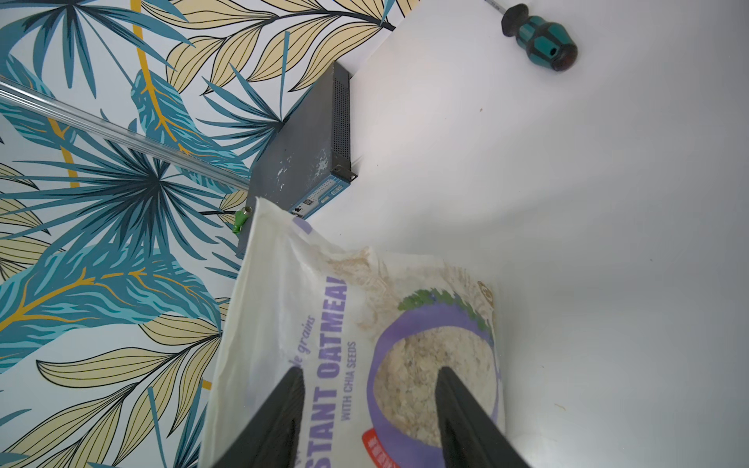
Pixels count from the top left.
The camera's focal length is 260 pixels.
The TCP reaches the green-handled screwdriver after a tool-frame translation of 6.0 in to the right, 4.9 in up and 8.5 in forward.
Right now, the bag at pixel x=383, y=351 is 2.0 in from the gripper tips.
